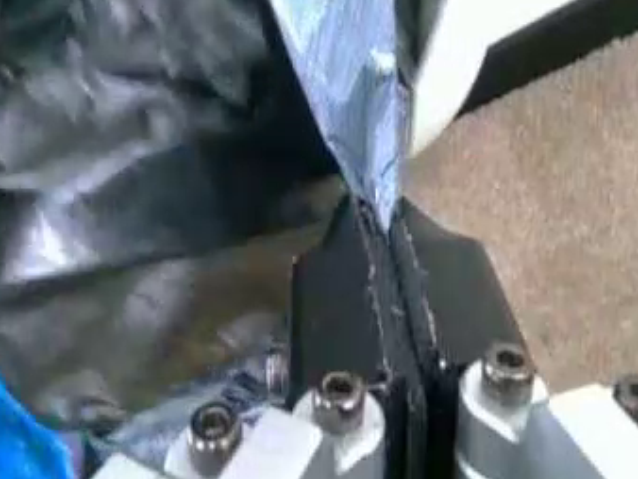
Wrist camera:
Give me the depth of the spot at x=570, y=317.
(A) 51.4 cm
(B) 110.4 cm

A

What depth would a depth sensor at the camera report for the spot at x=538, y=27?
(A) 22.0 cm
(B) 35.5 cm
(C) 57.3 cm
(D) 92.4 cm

C

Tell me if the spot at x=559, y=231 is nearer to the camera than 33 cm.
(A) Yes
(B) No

B

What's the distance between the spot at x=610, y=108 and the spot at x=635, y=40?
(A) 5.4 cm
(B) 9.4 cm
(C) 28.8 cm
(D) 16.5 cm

A

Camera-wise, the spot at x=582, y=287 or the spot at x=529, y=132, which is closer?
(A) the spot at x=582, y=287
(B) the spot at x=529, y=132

A

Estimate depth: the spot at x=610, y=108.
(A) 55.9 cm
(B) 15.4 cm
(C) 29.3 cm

A

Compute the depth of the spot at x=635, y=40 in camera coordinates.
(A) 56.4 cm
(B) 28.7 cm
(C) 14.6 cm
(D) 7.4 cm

A

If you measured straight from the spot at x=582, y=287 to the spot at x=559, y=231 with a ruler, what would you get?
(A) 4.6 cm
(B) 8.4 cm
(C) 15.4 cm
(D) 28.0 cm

A

